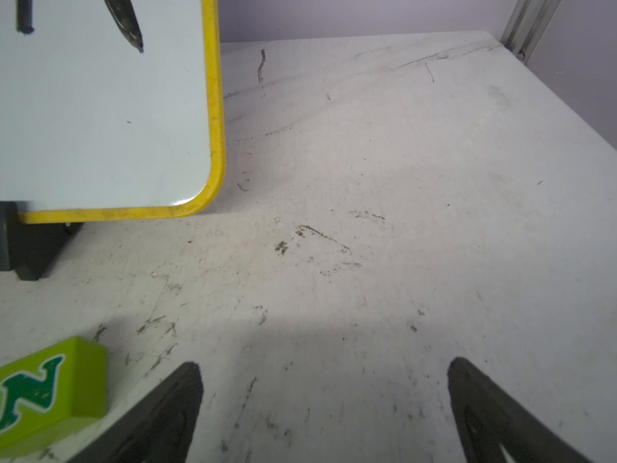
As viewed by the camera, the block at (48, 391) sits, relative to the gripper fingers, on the left.
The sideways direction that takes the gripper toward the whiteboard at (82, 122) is left.
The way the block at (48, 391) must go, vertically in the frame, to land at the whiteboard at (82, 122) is up.
